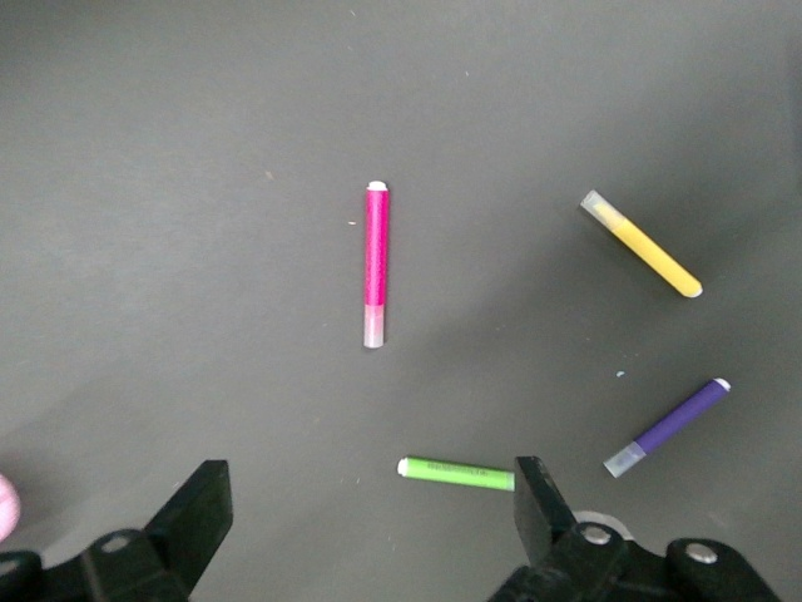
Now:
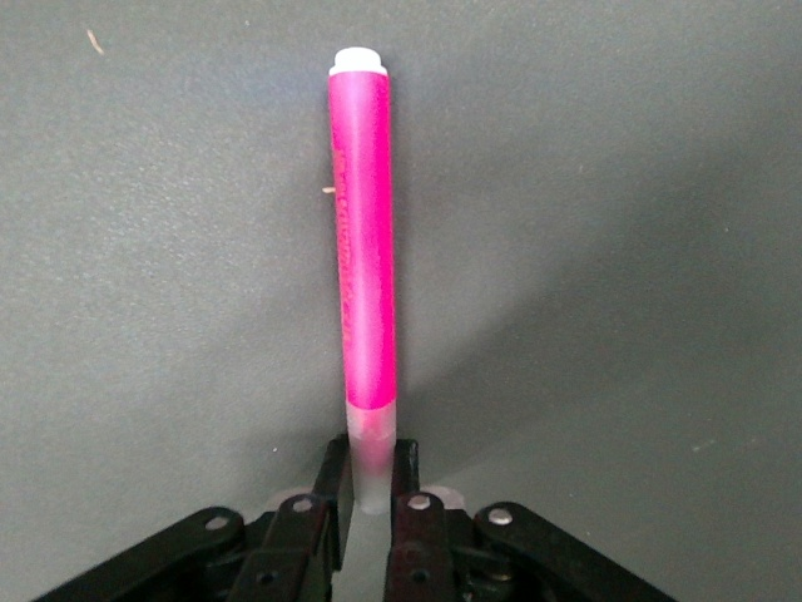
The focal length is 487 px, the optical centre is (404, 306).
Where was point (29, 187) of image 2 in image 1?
[242, 222]
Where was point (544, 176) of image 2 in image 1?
[428, 217]
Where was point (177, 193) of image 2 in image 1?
[293, 224]
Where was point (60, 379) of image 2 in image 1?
[245, 294]
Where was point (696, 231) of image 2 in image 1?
[490, 238]
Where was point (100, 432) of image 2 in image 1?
[258, 316]
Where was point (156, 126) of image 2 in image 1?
[287, 201]
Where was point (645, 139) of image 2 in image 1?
[467, 203]
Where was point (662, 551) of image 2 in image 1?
[490, 376]
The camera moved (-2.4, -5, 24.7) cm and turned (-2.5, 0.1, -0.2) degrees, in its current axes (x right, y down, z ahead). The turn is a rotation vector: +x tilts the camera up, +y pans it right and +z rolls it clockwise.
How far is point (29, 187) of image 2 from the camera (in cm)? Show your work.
In image 1: (242, 222)
Lens distortion: small
Without the rotation = (242, 222) rotated by (2.5, -0.1, 0.2) degrees = (240, 199)
Shift in x = 240 − 29 = 211 px
Pixels from centre = 240 − 404 = -164 px
Depth = (focal length × move right − pixels from centre × move ahead) ÷ shift = (487 × (-2.4) − (-164) × 24.7) ÷ 211 = (-1168.8 − (-4050.8)) ÷ 211 = 2882 ÷ 211 = 13.7 cm
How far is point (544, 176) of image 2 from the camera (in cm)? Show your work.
In image 1: (428, 217)
Lens distortion: small
Without the rotation = (428, 217) rotated by (2.5, -0.1, 0.2) degrees = (428, 195)
Shift in x = 428 − 544 = -116 px
Pixels from centre = 428 − 404 = 24 px
Depth = (focal length × move right − pixels from centre × move ahead) ÷ shift = (487 × (-2.4) − 24 × 24.7) ÷ (-116) = (-1168.8 − 592.8) ÷ (-116) = -1761.6 ÷ (-116) = 15.2 cm
